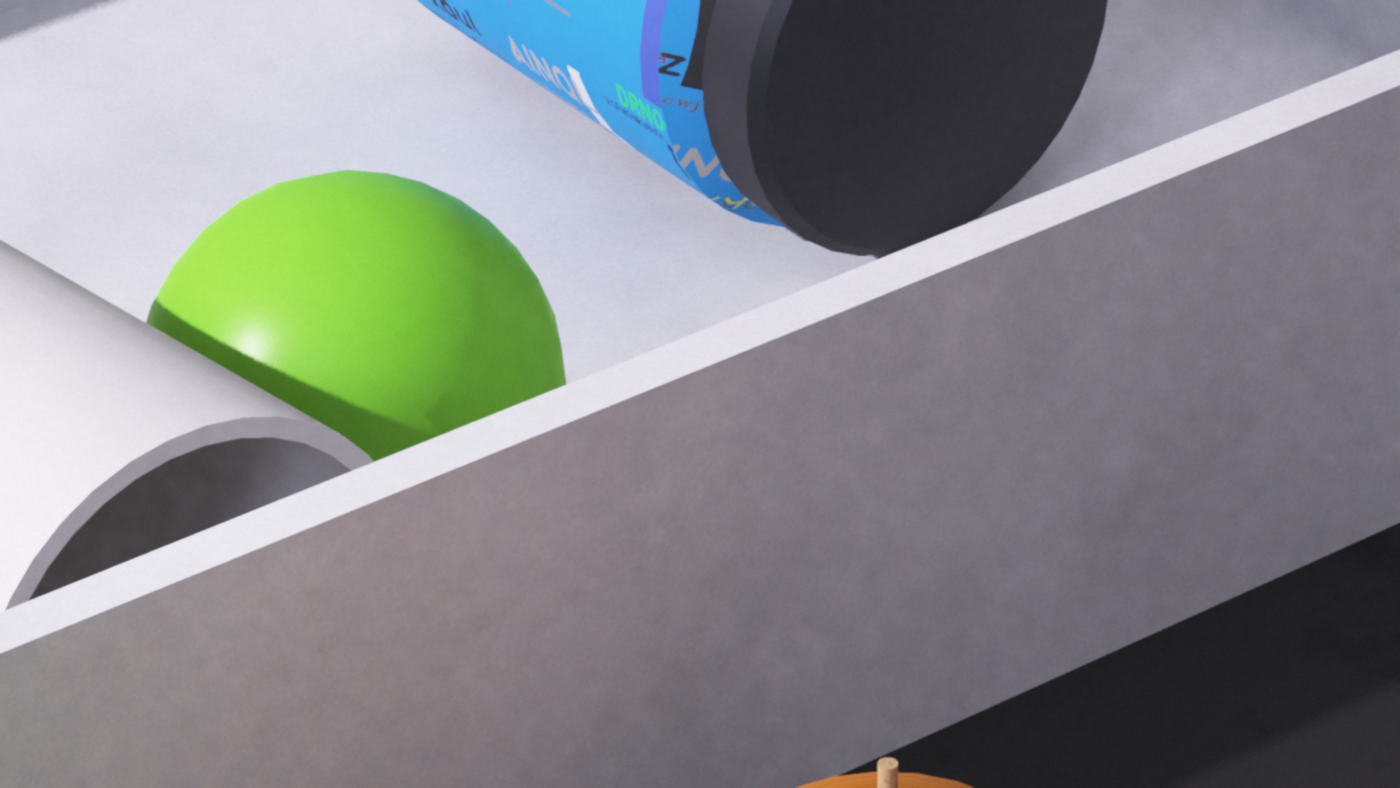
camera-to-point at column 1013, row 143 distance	100.9 centimetres
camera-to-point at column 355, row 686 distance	83.7 centimetres
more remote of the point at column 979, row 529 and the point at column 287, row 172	The point at column 287, row 172
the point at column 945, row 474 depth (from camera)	88.8 centimetres
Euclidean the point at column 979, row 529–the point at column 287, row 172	18.2 centimetres
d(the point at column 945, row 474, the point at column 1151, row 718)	5.1 centimetres
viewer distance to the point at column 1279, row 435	92.8 centimetres
